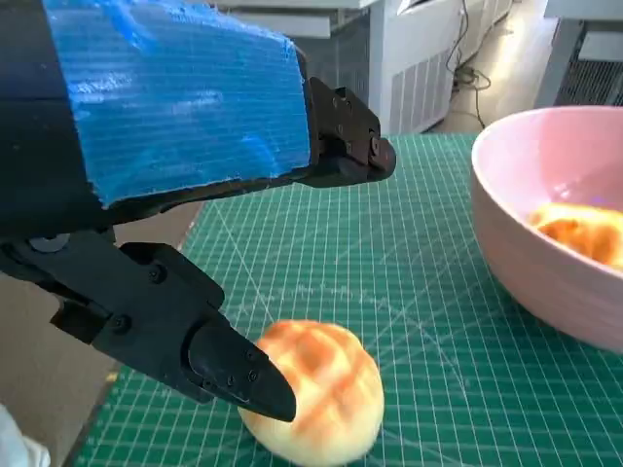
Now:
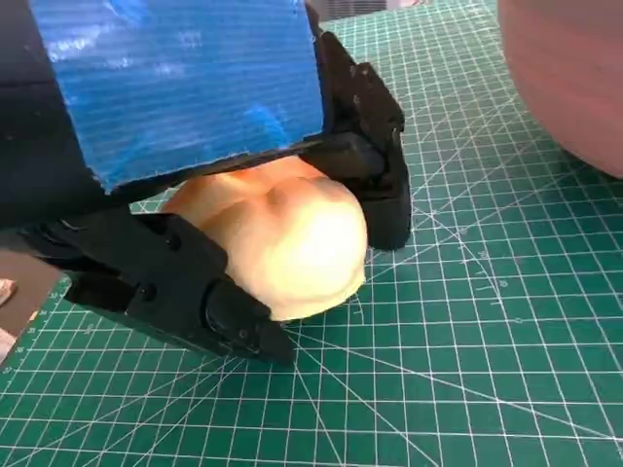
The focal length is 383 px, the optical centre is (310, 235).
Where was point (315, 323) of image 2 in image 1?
hidden
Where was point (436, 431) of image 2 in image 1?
out of view
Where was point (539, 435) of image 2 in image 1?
out of view
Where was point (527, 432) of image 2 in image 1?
out of view
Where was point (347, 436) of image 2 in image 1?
out of view
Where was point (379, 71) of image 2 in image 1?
[378, 193]
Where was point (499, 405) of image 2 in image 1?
out of view
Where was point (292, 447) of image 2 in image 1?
out of view
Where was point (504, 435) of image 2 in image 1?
out of view
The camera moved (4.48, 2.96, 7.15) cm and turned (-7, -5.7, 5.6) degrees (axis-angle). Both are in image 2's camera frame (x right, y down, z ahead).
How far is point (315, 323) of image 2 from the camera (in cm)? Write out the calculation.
Match in image 1: hidden, so can't triangulate
Depth ≈ 15.1 cm
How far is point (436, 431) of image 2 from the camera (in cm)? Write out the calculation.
Match in image 1: out of view, so can't triangulate
Depth ≈ 11.6 cm
